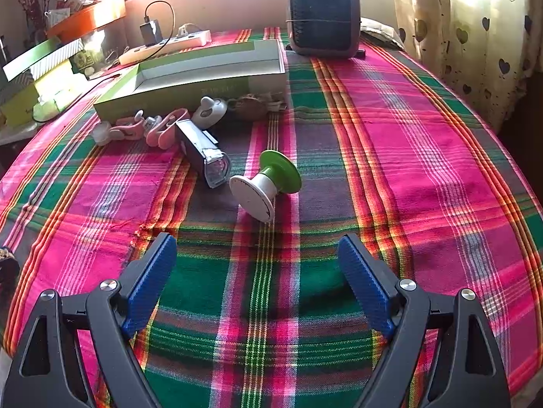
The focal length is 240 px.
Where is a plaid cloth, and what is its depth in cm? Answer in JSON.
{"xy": [258, 324], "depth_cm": 10.1}
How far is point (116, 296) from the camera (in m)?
0.06
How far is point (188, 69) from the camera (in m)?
0.35
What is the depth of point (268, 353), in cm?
8.8
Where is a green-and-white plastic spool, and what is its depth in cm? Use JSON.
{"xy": [279, 176], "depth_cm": 14.1}
